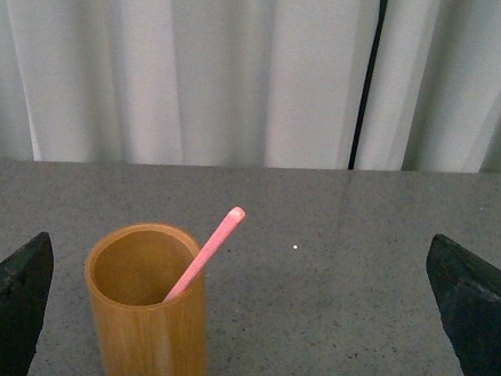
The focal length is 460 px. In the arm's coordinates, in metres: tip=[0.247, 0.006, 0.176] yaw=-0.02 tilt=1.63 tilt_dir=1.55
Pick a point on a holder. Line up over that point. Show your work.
Holder: pixel (145, 314)
Going straight down, the gripper lands: below the picture
Gap right in the picture ≈ -0.041 m
Gap up in the picture ≈ 0.121 m
Picture right, in the arm's axes = (cos(yaw), sin(yaw)) = (cos(-0.02), sin(-0.02)) = (1.000, -0.020)
Picture up, in the arm's axes = (-sin(yaw), cos(yaw)) = (0.020, 1.000)
Move = gap right × picture right + gap up × picture up = -0.041 × (1.000, -0.020) + 0.121 × (0.020, 1.000) = (-0.039, 0.122) m
Target = tip + move = (0.247, 0.006) + (-0.039, 0.122) = (0.208, 0.128) m
Distance to move = √((-0.039)² + 0.122²) = 0.128 m
Lined up already (within 0.02 m)? 0.128 ≥ 0.02, so no
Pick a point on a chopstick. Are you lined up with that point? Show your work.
Chopstick: pixel (205, 253)
Going straight down, the gripper lands: below the picture
Gap right in the picture ≈ -0.004 m
Gap up in the picture ≈ 0.120 m
Picture right, in the arm's axes = (cos(yaw), sin(yaw)) = (cos(-0.02), sin(-0.02)) = (1.000, -0.020)
Picture up, in the arm's axes = (-sin(yaw), cos(yaw)) = (0.020, 1.000)
Move = gap right × picture right + gap up × picture up = -0.004 × (1.000, -0.020) + 0.120 × (0.020, 1.000) = (-0.002, 0.120) m
Target = tip + move = (0.247, 0.006) + (-0.002, 0.120) = (0.245, 0.126) m
Distance to move = √((-0.002)² + 0.120²) = 0.120 m
Lined up (within 0.02 m)? 0.120 ≥ 0.02, so no
